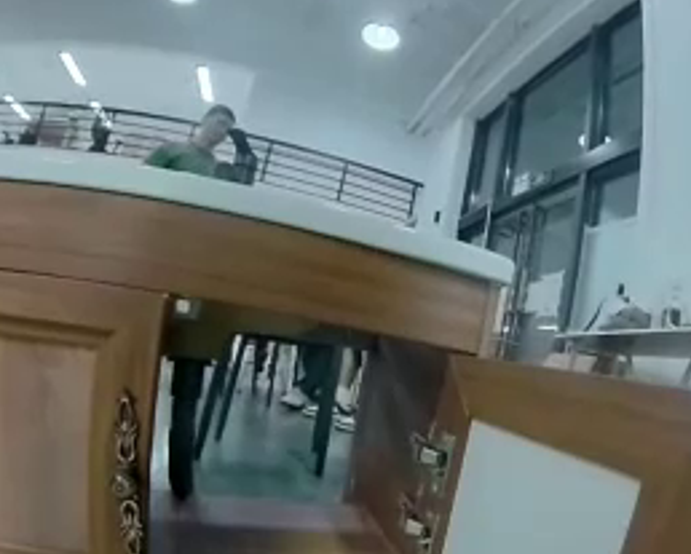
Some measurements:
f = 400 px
Euclidean distance the surface at (392,271) to the surface at (170,81) = 21 ft
real distance the surface at (226,552) to the surface at (362,52) = 20 ft
the surface at (170,81) vs the surface at (625,346) nearer camera = the surface at (625,346)
distance from camera to the surface at (362,52) = 18 ft
the surface at (472,41) distance from the surface at (186,76) = 12 ft
depth order the surface at (472,41) vs the surface at (226,552) - farther = the surface at (472,41)
the surface at (392,271) depth value = 1 ft
the surface at (186,76) depth estimate = 18 ft
